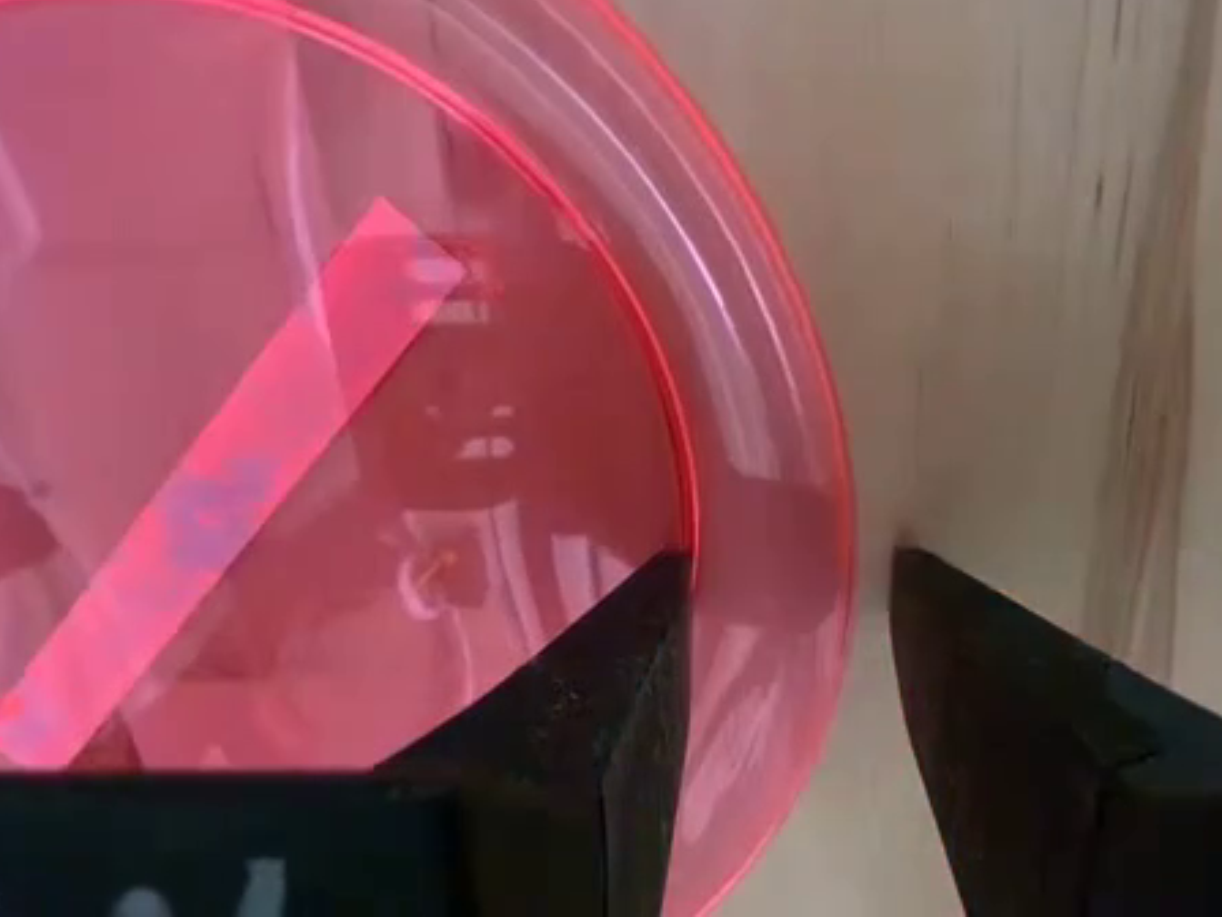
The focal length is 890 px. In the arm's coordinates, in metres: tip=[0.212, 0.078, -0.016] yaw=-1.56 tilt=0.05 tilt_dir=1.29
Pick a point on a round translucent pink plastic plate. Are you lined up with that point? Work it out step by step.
Round translucent pink plastic plate: pixel (336, 353)
Where the gripper would land: (801, 584)
Gap right in the picture ≈ -0.053 m
Gap up in the picture ≈ 0.030 m
Picture right, in the arm's axes = (cos(yaw), sin(yaw)) = (cos(-1.56), sin(-1.56)) = (0.011, -1.000)
Picture up, in the arm's axes = (-sin(yaw), cos(yaw)) = (1.000, 0.011)
Move = gap right * picture right + gap up * picture up = -0.053 * (0.011, -1.000) + 0.030 * (1.000, 0.011) = (0.029, 0.053) m
New position = tip + move = (0.212, 0.078) + (0.029, 0.053) = (0.241, 0.131) m
Distance to move = sqrt(0.029^2 + 0.053^2) = 0.060 m
Lined up (within 0.02 m)? 0.060 >= 0.02, so no
